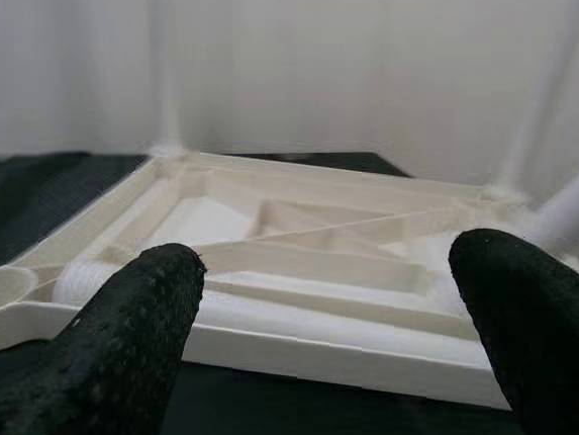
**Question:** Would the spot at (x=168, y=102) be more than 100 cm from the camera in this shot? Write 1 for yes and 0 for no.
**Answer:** 0

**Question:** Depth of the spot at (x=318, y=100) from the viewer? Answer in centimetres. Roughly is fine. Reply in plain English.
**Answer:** The z-distance from the camera to the spot at (x=318, y=100) is 81 cm.

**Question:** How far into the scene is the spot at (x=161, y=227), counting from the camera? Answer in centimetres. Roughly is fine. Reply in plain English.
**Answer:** Looking through the camera, the spot at (x=161, y=227) is about 43 cm away.

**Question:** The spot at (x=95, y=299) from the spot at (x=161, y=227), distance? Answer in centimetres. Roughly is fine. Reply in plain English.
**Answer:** The spot at (x=161, y=227) lies at a distance from the spot at (x=95, y=299) of about 37 cm.

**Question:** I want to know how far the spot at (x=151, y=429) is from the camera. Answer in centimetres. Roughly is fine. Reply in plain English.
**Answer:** From where the picture was taken, the spot at (x=151, y=429) is about 7 cm away.

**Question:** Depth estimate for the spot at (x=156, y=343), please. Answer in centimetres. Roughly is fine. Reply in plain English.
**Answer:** The depth of the spot at (x=156, y=343) is 7 cm.

